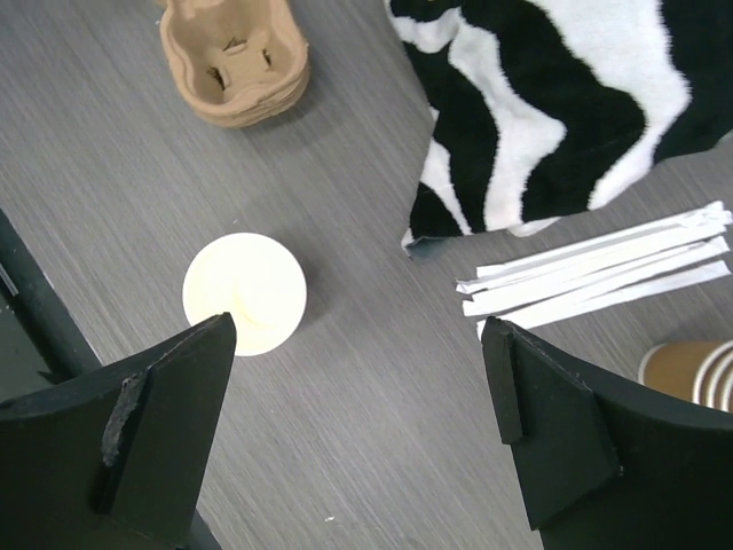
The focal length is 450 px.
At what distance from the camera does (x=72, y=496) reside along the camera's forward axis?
70 mm

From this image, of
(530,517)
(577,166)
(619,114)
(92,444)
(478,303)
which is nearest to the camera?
(92,444)

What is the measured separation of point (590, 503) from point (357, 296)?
0.334m

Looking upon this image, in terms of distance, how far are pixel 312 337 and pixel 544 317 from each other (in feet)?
0.702

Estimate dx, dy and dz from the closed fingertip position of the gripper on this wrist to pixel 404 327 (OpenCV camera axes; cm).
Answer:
(3.6, 3.0, 26.3)

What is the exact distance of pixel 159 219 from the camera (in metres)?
0.413

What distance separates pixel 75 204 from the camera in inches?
16.26

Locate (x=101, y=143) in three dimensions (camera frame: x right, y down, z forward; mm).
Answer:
(-249, -122, 415)

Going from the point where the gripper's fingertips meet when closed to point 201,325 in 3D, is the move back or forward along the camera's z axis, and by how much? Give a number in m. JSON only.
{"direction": "back", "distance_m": 0.018}

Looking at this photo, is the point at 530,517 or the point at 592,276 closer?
the point at 530,517

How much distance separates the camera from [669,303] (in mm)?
414

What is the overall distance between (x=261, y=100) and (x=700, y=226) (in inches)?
15.93

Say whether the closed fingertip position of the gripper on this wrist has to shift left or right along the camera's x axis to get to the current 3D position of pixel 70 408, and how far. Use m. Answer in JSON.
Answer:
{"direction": "left", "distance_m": 0.045}

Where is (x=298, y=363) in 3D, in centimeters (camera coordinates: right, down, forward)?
(-6.4, 8.2, 41.0)

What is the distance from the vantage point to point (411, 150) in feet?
1.368

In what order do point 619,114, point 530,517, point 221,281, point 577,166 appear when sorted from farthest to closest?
point 221,281 → point 577,166 → point 619,114 → point 530,517

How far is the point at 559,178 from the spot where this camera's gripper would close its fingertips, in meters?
0.247

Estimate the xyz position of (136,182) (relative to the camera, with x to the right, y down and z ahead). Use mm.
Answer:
(-215, -85, 414)

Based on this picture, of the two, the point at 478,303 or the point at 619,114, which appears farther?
the point at 478,303

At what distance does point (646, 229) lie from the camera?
1.356 ft

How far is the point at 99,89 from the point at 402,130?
0.287 m

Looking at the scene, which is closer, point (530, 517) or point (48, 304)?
point (530, 517)

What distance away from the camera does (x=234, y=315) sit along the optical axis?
0.389 m

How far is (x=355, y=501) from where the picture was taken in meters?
0.407

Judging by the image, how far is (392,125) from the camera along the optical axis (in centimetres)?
41.8

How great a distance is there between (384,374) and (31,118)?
0.406 meters

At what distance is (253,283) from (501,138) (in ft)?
0.801
